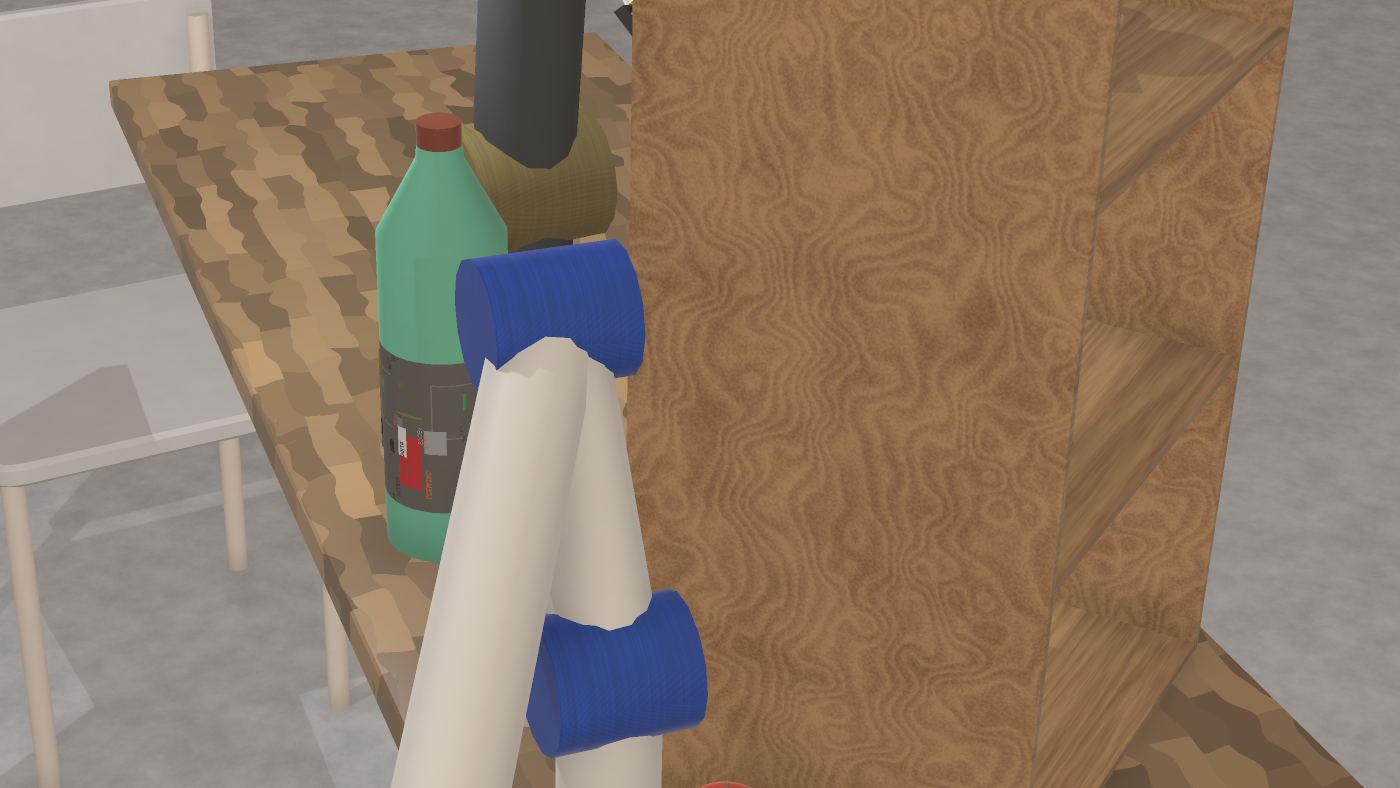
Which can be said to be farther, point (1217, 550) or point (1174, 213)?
point (1217, 550)

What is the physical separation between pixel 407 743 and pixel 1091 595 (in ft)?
2.154

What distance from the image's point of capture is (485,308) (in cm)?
114.9

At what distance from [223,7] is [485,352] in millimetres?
4551

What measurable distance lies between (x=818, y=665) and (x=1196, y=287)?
0.357m

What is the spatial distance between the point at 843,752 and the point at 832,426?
0.673ft

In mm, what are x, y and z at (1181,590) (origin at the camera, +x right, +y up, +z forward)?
(318, -130, 1551)

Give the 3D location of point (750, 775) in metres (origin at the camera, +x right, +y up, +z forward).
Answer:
(0.029, -0.222, 1.371)

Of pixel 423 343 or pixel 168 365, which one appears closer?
pixel 423 343

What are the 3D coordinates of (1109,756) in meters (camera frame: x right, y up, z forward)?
(0.252, -0.223, 1.449)

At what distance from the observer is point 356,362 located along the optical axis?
1.905 meters

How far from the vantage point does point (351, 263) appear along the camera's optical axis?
2.073m

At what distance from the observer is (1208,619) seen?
329.1cm

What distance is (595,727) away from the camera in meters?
1.149

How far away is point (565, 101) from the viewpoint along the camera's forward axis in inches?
71.78

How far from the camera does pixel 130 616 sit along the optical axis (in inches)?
126.95

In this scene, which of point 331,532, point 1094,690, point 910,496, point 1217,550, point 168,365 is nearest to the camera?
point 910,496

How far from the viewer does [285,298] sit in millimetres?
2007

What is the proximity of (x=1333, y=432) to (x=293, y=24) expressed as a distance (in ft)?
8.872

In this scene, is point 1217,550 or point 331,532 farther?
point 1217,550

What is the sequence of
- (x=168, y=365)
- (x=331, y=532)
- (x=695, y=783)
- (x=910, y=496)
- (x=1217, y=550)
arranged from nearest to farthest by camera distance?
1. (x=910, y=496)
2. (x=695, y=783)
3. (x=331, y=532)
4. (x=168, y=365)
5. (x=1217, y=550)

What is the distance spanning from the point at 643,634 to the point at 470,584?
10.7 cm

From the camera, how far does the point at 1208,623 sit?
3282 mm
